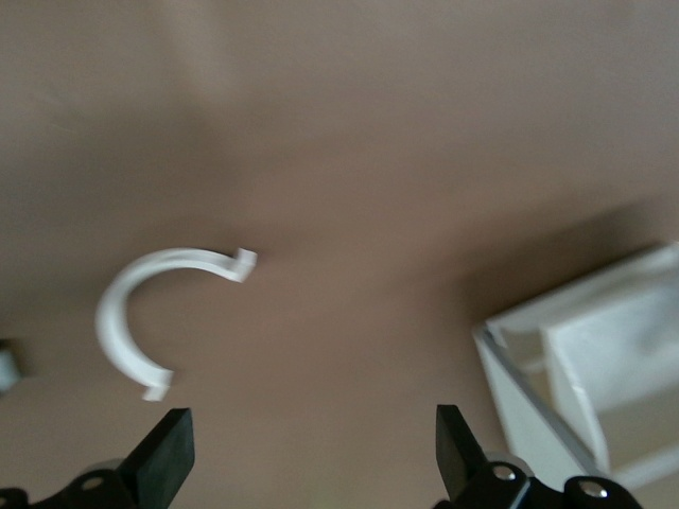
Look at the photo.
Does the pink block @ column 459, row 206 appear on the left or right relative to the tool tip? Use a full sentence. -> This photo doesn't show any pink block.
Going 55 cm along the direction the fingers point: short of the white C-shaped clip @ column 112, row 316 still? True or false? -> False
